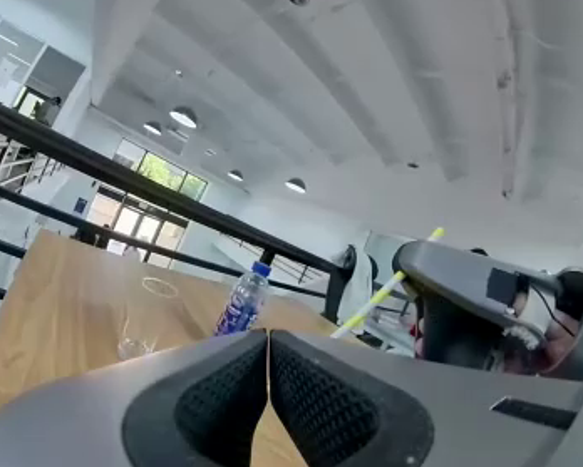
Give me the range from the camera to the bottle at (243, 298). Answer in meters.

I'd estimate 0.516 m.

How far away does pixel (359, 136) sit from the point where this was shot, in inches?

214.6 in or so.

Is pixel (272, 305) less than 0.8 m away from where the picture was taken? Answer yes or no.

No

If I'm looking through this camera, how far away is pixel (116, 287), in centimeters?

The camera is 55.7 cm from pixel (116, 287).

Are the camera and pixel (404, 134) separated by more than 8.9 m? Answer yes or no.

No

